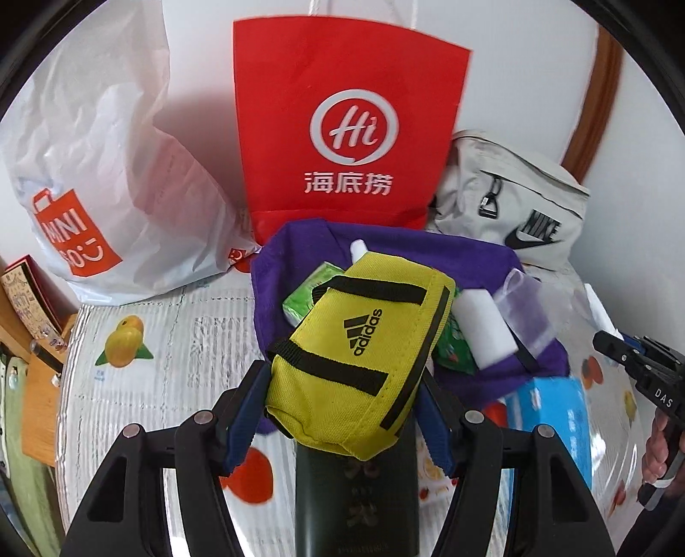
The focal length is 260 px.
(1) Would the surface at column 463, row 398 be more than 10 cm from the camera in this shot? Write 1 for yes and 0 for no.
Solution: 1
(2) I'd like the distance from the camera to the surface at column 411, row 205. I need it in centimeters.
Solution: It's 30.0 cm away.
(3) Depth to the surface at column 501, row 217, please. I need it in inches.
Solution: The surface at column 501, row 217 sits about 12.3 in away.
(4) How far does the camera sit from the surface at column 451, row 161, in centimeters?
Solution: Somewhere near 32.5 cm.
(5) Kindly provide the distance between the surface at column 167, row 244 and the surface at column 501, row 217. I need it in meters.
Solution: Estimated: 0.412 m.
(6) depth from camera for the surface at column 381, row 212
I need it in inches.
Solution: 12.0 in or so.
